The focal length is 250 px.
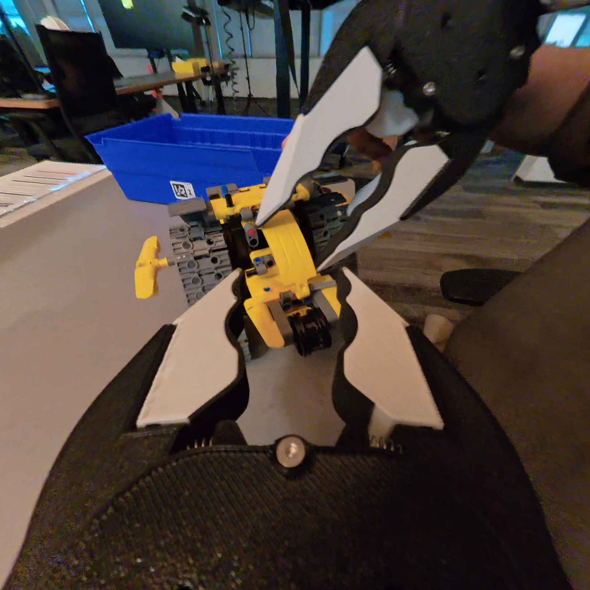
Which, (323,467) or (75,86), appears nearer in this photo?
(323,467)

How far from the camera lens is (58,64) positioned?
4.371 feet

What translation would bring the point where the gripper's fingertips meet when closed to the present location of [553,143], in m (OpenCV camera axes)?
(0.241, -0.126, 0.078)

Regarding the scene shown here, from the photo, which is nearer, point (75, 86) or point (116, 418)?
point (116, 418)

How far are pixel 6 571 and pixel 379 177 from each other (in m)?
0.318

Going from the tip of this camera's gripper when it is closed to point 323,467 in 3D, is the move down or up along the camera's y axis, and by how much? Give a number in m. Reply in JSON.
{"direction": "down", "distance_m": 0.049}

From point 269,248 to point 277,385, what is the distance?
0.380 ft

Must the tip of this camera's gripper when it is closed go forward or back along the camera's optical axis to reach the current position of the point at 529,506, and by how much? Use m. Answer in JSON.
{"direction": "back", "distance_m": 0.105}

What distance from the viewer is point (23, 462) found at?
170mm

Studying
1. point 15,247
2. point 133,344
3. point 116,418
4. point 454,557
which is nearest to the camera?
point 454,557

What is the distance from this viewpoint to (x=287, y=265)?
0.524 ft

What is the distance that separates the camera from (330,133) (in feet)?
0.431

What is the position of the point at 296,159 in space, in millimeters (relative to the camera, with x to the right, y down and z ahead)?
(1, -74, 136)

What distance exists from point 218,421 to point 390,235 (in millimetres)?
1865

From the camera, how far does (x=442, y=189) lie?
0.150 metres

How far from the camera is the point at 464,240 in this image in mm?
1696

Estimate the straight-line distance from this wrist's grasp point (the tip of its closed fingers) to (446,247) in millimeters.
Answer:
1822

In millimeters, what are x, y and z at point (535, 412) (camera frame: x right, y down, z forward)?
(170, 83, 175)

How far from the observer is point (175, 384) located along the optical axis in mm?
70

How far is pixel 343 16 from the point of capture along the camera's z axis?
14.274 feet

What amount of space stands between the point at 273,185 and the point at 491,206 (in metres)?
2.621

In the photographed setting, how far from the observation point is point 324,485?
1.85 inches

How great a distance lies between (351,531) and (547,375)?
8.68 inches

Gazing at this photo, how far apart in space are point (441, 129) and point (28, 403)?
351 mm

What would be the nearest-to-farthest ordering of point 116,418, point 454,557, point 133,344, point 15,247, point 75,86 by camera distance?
point 454,557 → point 116,418 → point 133,344 → point 15,247 → point 75,86

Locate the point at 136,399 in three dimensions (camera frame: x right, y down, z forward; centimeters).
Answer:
(-4.2, 2.8, 6.6)

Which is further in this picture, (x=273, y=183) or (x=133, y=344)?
(x=133, y=344)
